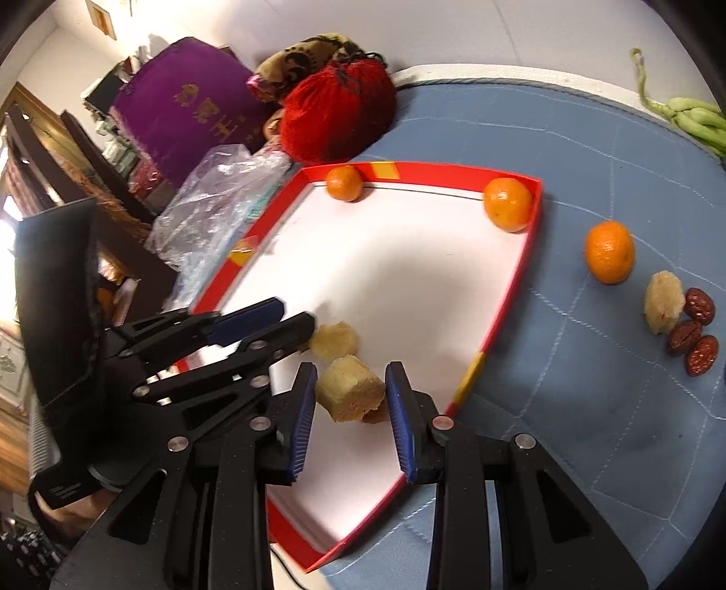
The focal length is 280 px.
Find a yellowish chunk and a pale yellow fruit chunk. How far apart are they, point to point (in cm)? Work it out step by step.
Yellowish chunk: at (349, 390), depth ≈ 10.4 cm
Pale yellow fruit chunk: at (336, 341), depth ≈ 16.5 cm
Offset in the image plane ≈ 1.2 cm
Depth offset = 16.5 - 10.4 = 6.1 cm
Distance = √(offset in the image plane² + depth offset²) = √(1.2² + 6.1²) = 6.2 cm
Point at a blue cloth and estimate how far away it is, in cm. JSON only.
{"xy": [576, 371], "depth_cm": 10.4}
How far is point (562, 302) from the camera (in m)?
0.123
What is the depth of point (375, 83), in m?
0.246
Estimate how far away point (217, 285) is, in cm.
28.3
